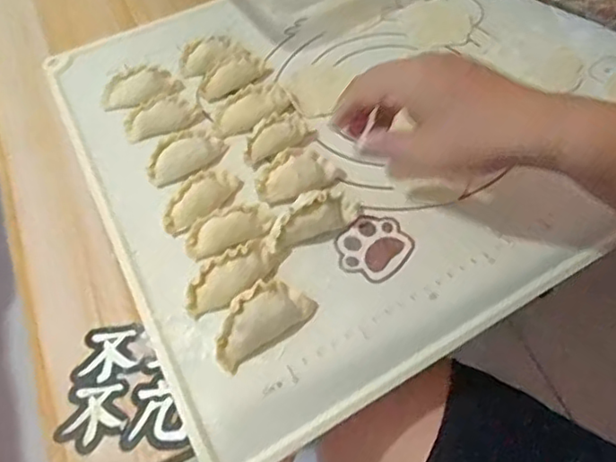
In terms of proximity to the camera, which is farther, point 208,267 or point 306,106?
point 306,106

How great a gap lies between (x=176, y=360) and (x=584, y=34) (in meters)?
0.426

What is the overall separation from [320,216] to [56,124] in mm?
238

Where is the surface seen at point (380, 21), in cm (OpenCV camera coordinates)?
(6.7, -19.2, 55.4)

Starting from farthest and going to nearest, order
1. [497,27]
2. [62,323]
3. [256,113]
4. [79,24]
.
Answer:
[79,24] > [497,27] > [256,113] > [62,323]

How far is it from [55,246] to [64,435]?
130 millimetres

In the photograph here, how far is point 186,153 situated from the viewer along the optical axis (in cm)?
46.0

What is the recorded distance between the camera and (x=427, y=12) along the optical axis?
0.568m

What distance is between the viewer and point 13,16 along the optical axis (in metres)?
0.615

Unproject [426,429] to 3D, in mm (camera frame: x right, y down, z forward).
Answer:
(76, 123, 418)

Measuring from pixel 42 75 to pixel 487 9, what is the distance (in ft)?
1.320

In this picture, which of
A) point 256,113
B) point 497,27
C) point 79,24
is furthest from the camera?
point 79,24

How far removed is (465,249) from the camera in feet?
1.358

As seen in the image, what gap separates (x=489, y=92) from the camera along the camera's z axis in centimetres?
34.1

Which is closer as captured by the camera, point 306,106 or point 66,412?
point 66,412

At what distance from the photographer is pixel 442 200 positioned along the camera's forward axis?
436 mm

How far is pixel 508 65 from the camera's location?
0.530m

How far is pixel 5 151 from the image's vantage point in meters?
0.504

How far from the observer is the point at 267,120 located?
0.468 m

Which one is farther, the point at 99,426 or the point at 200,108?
the point at 200,108

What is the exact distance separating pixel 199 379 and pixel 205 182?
129 millimetres

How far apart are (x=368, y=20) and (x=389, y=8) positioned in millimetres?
28

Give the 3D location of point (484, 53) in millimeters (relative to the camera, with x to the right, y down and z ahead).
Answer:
(157, -157, 534)
